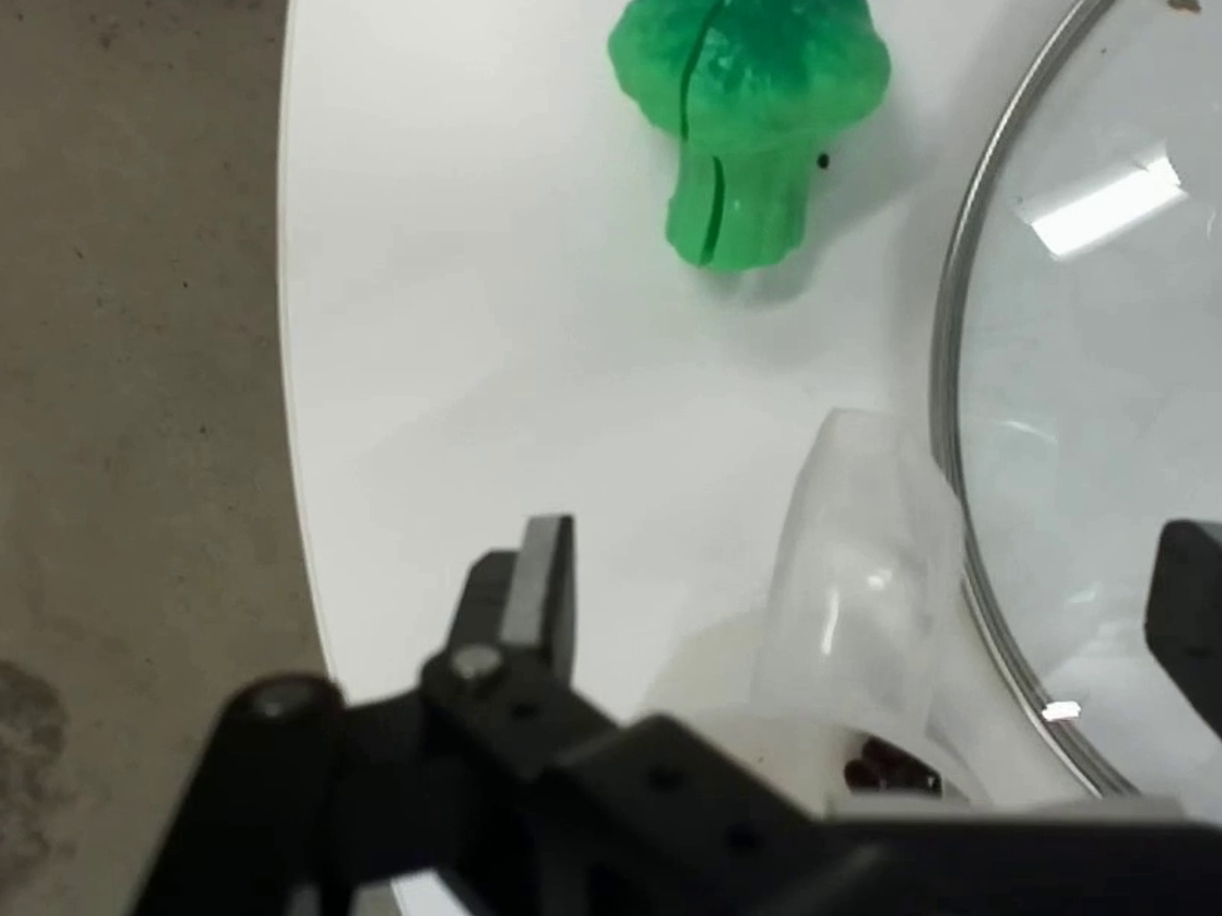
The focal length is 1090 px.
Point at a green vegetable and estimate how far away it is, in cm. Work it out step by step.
Position in the image: (750, 60)
Edges: (661, 128), (889, 57)
Apparent span = sqrt((889 - 661)**2 + (128 - 57)**2) = 239 px
Physical span ~ 4.3 cm
Distance = focal length * physical span / apparent span = 1090 * 4.3 / 239 = 19.6 cm
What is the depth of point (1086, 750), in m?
0.24
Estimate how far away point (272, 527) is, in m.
1.06
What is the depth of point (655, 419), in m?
0.25
